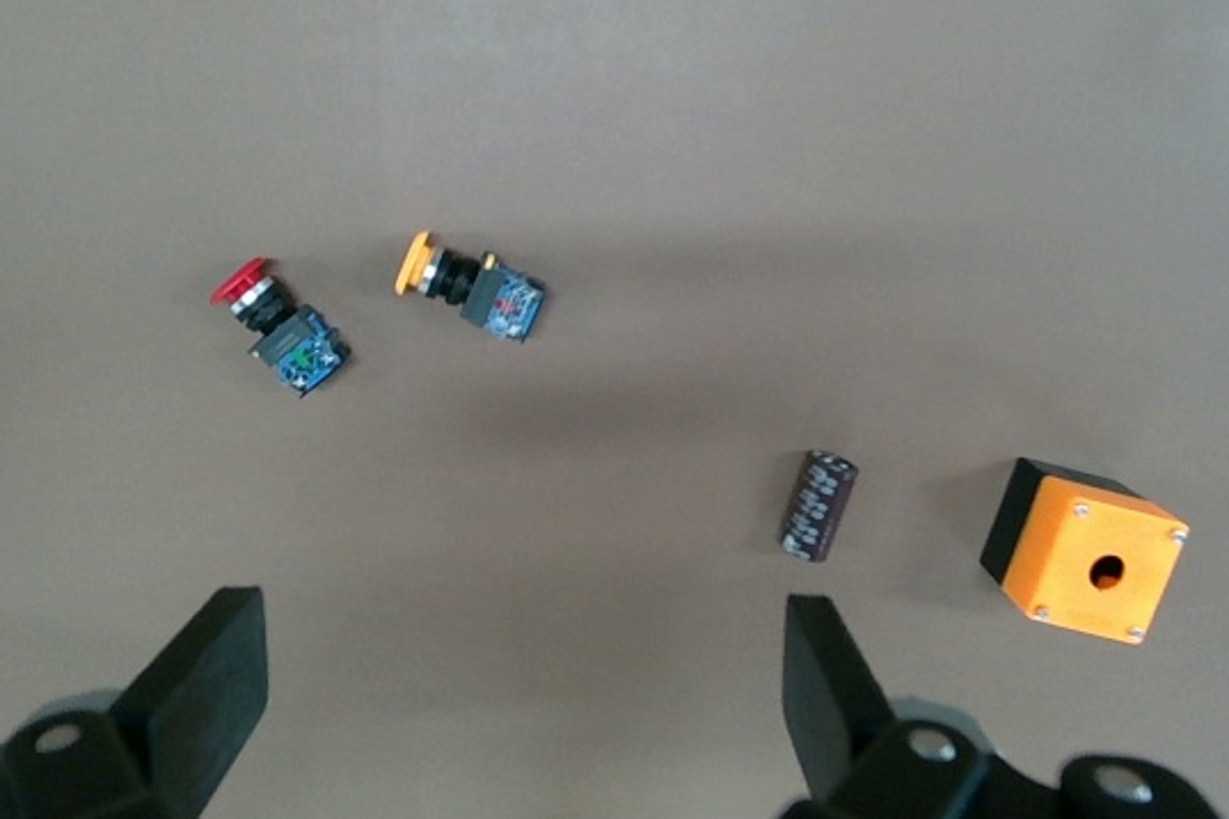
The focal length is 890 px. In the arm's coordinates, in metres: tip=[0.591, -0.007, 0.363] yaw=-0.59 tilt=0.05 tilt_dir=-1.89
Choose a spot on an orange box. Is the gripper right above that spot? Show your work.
Orange box: pixel (1081, 552)
Spot straight below the gripper: (559, 297)
Error right in the image ≈ 0.291 m
Error up in the image ≈ -0.141 m
Image right, in the arm's axes = (cos(yaw), sin(yaw)) = (cos(-0.59), sin(-0.59)) = (0.831, -0.556)
Image up, in the arm's axes = (-sin(yaw), cos(yaw)) = (0.556, 0.831)
Move = error right × image right + error up × image up = 0.291 × (0.831, -0.556) + (-0.141) × (0.556, 0.831) = (0.163, -0.279) m
Target = tip + move = (0.591, -0.007) + (0.163, -0.279) = (0.754, -0.286) m
Length of the move = √(0.163² + (-0.279)²) = 0.323 m
Lined up (within 0.02 m)? 0.323 ≥ 0.02, so no
